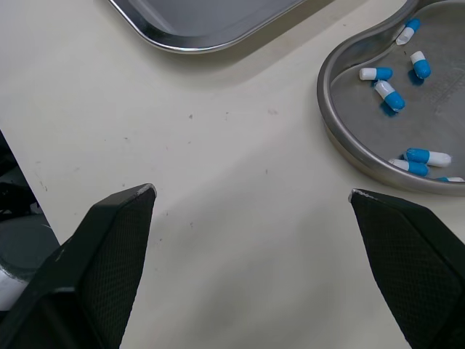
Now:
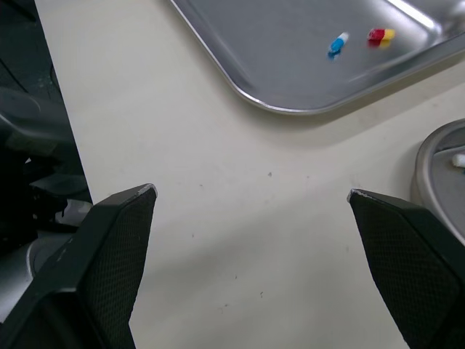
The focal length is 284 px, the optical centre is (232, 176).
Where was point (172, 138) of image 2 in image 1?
[90, 99]
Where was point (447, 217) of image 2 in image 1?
[345, 125]
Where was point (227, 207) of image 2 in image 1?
[152, 155]
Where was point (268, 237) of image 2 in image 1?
[194, 175]
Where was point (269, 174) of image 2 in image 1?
[190, 116]
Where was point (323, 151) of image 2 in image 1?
[240, 87]
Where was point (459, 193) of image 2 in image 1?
[364, 104]
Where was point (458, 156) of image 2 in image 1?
[363, 70]
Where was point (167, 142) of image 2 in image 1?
[86, 103]
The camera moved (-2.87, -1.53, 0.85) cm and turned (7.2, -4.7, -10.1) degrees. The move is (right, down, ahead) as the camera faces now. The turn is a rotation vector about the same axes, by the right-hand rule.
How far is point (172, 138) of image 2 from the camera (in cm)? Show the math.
Match in image 1: (90, 99)
Lens distortion: small
Corrected for the turn = (90, 99) rotated by (-7.2, 4.7, 10.1) degrees = (133, 118)
Parallax in x = 133 - 172 = -39 px
Pixels from centre = 133 - 232 = -99 px
Depth = (focal length * move right - pixels from centre * move ahead) / parallax = (284 * (-2.87) - (-99) * 0.85) / (-39) = (-815.08 - (-84.15)) / (-39) = -730.93 / (-39) = 18.7 cm
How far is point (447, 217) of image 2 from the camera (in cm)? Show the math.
Match in image 1: (345, 125)
Lens distortion: too large to triangulate
Estimated depth ≈ 12.6 cm
